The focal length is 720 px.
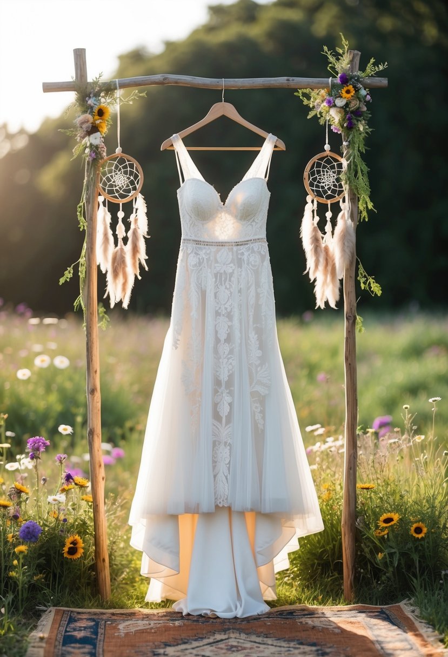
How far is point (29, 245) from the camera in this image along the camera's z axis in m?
14.3

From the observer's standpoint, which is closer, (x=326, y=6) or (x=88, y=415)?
(x=88, y=415)

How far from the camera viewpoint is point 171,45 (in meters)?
14.4

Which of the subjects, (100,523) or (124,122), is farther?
(124,122)

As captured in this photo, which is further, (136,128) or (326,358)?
(136,128)

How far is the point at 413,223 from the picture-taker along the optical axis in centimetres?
1516

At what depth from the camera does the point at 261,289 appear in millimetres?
3539

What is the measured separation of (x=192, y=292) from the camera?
3.53 metres

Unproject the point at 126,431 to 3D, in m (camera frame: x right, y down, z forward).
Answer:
(-0.81, 0.86, 5.95)

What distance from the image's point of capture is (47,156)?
14.7 m

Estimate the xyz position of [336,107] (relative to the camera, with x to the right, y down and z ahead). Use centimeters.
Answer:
(58, -113, 369)

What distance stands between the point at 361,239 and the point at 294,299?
1911 millimetres

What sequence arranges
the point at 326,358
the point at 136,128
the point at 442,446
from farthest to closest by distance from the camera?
the point at 136,128, the point at 326,358, the point at 442,446

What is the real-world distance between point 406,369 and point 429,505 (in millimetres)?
4187

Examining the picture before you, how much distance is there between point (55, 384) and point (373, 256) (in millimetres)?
9738

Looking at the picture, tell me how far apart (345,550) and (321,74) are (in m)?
12.1

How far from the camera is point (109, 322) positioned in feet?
29.6

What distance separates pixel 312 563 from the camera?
13.2 feet

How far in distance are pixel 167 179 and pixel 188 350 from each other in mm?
10383

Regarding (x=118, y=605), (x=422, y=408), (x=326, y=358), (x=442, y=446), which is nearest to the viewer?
(x=118, y=605)

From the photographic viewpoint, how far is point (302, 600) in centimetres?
370

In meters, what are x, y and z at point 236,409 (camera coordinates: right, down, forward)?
(0.06, 0.39, 3.47)

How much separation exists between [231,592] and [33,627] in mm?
901
